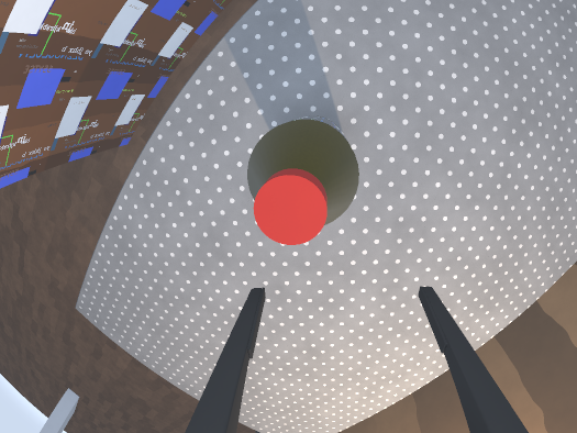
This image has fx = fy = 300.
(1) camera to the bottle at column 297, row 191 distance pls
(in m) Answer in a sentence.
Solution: From the lens, the bottle at column 297, row 191 is about 0.118 m away.
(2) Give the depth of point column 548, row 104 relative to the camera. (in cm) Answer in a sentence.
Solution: The camera is separated from point column 548, row 104 by 25.0 cm.
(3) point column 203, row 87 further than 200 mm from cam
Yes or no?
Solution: yes
